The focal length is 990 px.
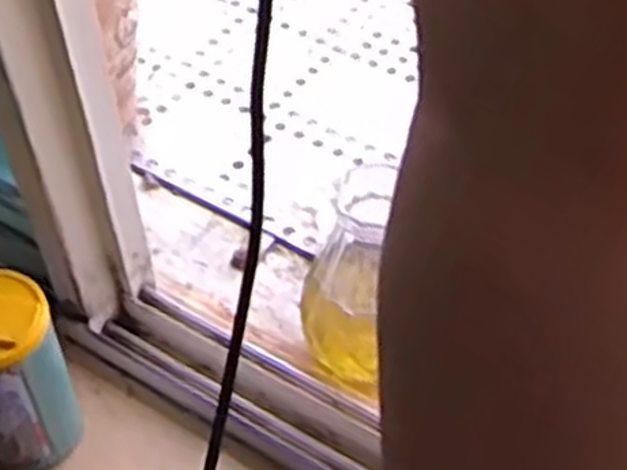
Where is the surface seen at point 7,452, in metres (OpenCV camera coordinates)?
(-0.176, 0.126, 0.573)

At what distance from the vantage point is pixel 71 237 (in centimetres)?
60.5

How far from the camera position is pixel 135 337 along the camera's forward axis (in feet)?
2.218

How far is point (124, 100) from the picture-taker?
0.869 meters

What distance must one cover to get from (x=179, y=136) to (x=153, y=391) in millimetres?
303

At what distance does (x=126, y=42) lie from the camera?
80.3 centimetres

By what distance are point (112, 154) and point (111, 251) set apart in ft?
0.229

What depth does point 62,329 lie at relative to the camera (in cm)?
65.8

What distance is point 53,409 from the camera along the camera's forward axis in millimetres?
574

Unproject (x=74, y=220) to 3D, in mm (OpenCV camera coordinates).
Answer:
(-143, -9, 599)

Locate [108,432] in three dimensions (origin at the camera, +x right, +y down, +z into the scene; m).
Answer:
(-0.128, 0.124, 0.620)

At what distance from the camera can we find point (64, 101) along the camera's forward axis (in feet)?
1.787

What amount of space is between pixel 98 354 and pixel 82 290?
0.048 m

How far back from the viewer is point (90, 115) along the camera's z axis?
0.565 metres

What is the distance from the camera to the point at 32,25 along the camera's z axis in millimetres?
504

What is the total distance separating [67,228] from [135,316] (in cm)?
10.6
